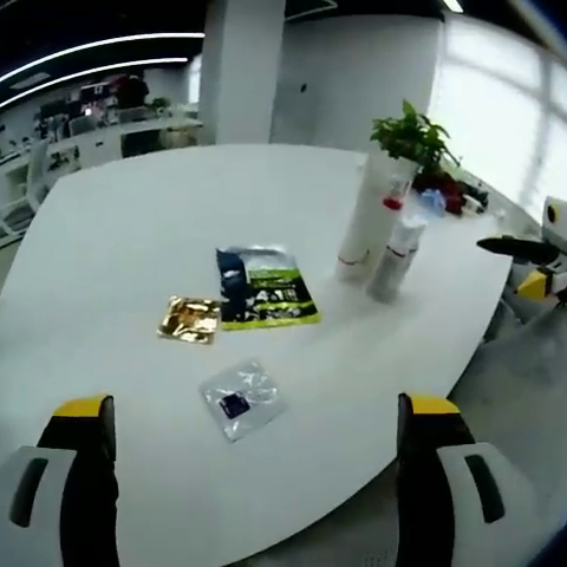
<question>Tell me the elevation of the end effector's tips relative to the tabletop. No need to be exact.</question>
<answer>10 cm</answer>
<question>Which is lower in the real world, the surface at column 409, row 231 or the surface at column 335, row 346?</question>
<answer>the surface at column 335, row 346</answer>
